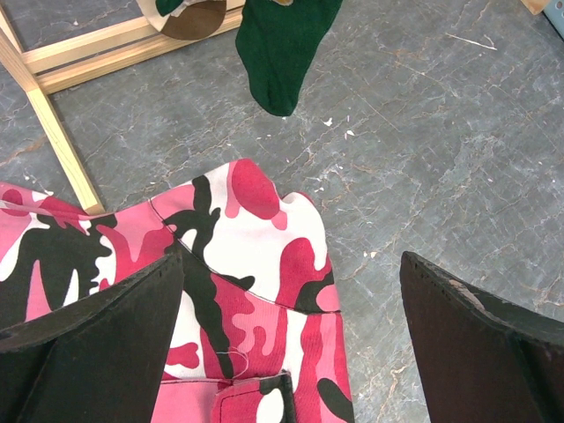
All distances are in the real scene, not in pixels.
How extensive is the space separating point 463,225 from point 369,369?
172mm

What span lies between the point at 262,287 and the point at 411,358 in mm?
149

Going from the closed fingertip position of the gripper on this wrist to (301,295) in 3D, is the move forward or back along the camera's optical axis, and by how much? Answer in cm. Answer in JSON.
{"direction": "forward", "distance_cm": 14.8}

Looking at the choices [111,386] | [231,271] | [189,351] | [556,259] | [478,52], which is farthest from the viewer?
[478,52]

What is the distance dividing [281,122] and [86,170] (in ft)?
0.613

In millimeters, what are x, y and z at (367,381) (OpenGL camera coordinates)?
(71, -142, -316)

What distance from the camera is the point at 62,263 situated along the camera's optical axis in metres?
0.275

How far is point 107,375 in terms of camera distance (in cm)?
9.0

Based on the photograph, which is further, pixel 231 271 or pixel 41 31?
pixel 41 31

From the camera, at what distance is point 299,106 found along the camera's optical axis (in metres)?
0.396

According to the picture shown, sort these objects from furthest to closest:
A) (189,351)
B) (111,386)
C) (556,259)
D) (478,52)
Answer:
(478,52)
(556,259)
(189,351)
(111,386)

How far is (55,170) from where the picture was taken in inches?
13.41

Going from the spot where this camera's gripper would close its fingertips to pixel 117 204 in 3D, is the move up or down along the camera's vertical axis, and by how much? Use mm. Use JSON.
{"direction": "up", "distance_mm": 25}

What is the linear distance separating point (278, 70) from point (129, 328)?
0.164 metres

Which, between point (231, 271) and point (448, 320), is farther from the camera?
point (231, 271)

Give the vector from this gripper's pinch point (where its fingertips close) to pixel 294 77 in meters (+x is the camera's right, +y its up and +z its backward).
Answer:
(0.004, 0.094, -0.065)

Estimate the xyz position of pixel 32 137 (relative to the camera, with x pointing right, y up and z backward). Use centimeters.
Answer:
(-22.4, 6.7, -34.7)

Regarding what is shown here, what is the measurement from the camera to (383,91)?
0.418 meters

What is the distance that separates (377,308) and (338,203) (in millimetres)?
104

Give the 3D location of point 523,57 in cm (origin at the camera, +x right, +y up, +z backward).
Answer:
(30.5, 19.4, -46.6)

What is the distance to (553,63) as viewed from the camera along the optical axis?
47.0 centimetres

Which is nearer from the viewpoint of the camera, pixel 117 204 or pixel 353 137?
pixel 117 204

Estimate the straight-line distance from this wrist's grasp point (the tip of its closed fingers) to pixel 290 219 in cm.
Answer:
16.3

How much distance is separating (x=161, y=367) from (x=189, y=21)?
1.075ft

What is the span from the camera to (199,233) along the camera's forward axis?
0.315 meters

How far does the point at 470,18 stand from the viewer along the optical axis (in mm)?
475

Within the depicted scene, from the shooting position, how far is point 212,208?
31.1 cm
